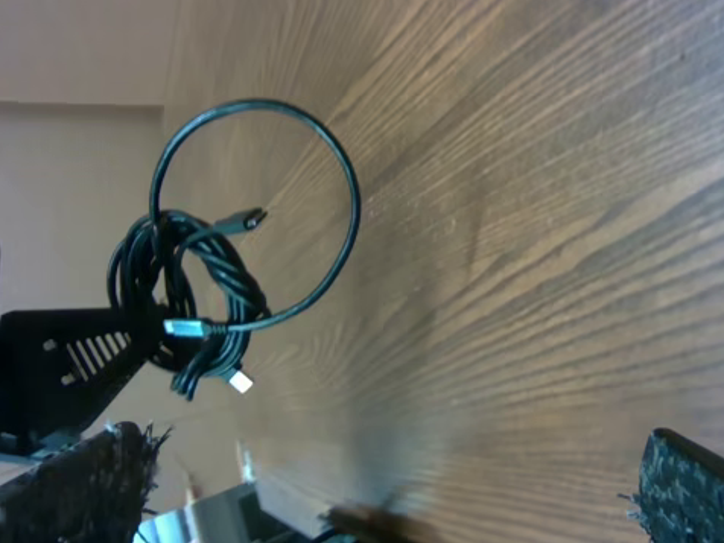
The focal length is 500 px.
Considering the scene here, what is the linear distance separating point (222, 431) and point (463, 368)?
763 millimetres

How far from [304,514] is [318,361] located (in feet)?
1.000

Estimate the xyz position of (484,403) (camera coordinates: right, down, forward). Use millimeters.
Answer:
(79, 85, 313)

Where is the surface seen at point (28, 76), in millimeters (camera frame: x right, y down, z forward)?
(-546, -321, 853)

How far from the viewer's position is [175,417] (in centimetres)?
93.7

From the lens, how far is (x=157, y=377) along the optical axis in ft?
3.092

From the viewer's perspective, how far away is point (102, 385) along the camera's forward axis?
0.894 feet

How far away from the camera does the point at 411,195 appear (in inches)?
13.23

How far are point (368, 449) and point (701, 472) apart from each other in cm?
43.5

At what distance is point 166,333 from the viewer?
0.298 meters

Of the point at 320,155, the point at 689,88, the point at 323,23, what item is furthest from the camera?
the point at 320,155

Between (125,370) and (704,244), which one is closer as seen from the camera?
(704,244)

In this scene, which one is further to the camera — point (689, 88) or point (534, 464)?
point (534, 464)

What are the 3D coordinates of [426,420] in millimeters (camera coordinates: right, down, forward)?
(50, 115, 377)

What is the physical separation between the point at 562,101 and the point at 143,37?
79.1 centimetres

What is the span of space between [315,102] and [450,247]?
0.660 feet

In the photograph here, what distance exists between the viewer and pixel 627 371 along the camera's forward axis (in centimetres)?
21.8

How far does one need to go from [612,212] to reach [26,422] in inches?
11.46

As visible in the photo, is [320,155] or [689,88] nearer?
[689,88]

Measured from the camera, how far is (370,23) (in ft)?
1.106

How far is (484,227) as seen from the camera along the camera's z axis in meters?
0.281

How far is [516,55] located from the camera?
0.237m

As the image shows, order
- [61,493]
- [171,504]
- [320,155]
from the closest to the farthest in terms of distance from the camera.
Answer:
[61,493] < [320,155] < [171,504]
